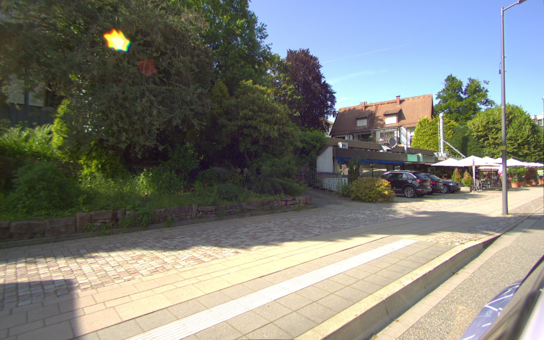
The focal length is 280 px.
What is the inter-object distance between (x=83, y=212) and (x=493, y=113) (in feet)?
158

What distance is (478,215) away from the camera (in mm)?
9159

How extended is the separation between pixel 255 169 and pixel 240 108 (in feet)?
7.85

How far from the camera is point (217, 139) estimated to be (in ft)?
35.0

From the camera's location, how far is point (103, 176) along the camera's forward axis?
7.15m

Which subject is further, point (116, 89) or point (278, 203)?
point (278, 203)

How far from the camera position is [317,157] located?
57.1ft

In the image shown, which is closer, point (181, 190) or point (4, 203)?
point (4, 203)

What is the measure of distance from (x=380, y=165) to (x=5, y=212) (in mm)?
24754

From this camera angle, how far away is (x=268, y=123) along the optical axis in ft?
35.1

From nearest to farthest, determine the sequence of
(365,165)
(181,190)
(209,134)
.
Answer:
(181,190)
(209,134)
(365,165)

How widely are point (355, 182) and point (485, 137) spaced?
35292mm

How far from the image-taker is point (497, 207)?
446 inches

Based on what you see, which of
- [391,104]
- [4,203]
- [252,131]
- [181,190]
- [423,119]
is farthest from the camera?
[391,104]

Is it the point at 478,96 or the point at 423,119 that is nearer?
the point at 423,119

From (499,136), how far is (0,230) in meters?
48.8

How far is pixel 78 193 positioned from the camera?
738cm

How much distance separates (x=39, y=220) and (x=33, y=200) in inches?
22.2

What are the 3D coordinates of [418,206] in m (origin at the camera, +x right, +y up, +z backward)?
(6.04, -1.53, -11.33)

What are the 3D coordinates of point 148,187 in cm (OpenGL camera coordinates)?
(-337, -57, -794)

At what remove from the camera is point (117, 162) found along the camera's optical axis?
8.98 metres

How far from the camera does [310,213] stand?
30.6 feet

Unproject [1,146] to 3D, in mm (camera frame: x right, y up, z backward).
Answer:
(-7060, 523, -7446)
